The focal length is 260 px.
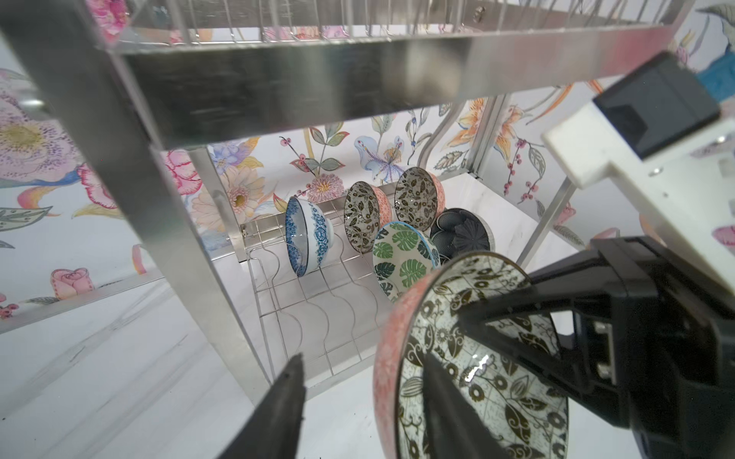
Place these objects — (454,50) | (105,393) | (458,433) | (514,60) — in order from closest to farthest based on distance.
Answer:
(458,433), (454,50), (514,60), (105,393)

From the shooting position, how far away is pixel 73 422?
30.2 cm

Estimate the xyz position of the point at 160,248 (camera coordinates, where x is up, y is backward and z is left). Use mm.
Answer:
(-11, -119, 94)

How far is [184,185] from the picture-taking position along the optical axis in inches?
17.16

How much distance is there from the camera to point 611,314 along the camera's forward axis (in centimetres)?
11.2

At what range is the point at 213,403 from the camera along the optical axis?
0.322 m

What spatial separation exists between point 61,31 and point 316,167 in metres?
0.481

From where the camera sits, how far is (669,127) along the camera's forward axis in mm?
97

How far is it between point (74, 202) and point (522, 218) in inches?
32.32

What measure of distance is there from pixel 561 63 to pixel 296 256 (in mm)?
403

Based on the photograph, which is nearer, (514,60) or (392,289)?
(514,60)

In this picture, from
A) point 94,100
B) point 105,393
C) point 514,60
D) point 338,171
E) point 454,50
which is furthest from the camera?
point 338,171

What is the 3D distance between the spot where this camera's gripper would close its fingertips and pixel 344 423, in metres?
0.283

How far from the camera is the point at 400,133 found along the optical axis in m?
0.613

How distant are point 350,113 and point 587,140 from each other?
0.338ft

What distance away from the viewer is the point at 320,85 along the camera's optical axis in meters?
0.104

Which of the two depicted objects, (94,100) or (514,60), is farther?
(514,60)

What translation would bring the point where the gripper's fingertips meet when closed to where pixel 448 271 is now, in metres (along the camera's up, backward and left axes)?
(0.028, -0.037, -0.044)

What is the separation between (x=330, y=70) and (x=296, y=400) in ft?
0.364

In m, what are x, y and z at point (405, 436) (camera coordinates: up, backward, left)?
(-0.099, -0.128, -0.021)

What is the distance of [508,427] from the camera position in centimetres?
14.8

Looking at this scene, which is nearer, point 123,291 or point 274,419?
point 274,419

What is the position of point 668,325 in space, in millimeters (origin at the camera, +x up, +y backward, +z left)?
(-40, -108, -127)

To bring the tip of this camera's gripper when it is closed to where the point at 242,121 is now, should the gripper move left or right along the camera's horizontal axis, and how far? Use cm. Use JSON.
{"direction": "left", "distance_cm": 4.6}

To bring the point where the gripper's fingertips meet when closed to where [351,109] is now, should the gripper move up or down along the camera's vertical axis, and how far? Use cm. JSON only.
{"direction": "up", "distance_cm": 9.9}

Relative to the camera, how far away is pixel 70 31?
72mm

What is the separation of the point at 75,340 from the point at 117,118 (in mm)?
470
